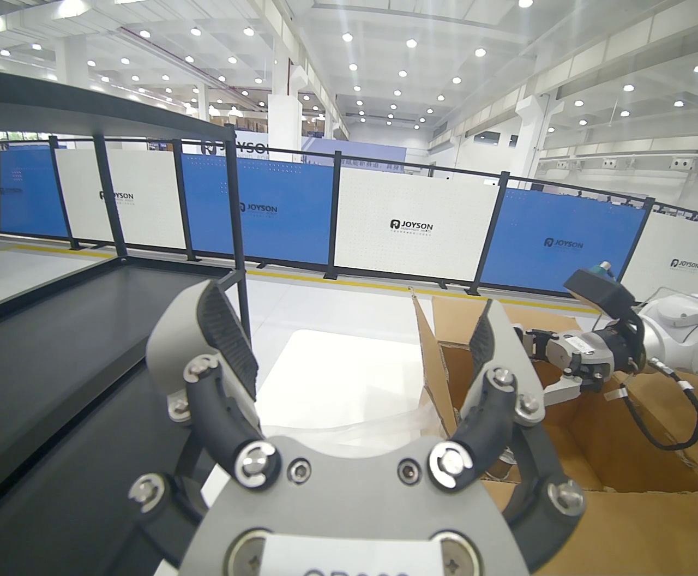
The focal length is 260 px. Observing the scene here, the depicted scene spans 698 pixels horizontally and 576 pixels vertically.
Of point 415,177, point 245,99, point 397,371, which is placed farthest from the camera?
point 245,99

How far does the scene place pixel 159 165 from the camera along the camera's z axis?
2325mm

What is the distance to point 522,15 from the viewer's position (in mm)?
3088

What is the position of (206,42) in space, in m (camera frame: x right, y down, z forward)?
(-2.335, -3.824, 3.749)

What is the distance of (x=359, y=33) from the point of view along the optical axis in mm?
3819

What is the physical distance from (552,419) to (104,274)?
107.8cm

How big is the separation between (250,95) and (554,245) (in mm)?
5426

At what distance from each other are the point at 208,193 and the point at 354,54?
3953 millimetres

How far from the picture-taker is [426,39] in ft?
12.58

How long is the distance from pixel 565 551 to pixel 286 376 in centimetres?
49.8

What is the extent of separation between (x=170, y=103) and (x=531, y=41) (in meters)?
6.20

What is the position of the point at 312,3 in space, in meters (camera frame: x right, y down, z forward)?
(-0.601, -3.839, 3.234)

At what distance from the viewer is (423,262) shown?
2617mm

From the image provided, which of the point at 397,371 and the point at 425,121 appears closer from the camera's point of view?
the point at 397,371

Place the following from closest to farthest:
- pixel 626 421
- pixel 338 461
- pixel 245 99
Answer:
pixel 338 461 < pixel 626 421 < pixel 245 99

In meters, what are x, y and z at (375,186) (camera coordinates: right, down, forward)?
(0.177, -0.924, 2.357)

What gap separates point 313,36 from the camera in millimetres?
3895

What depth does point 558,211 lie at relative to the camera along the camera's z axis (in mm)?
2305

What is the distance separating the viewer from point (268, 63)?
13.415 ft

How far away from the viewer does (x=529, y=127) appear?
4.33 meters

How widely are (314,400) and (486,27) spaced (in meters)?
5.30

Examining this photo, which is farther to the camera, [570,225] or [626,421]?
[570,225]

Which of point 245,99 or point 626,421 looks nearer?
point 626,421
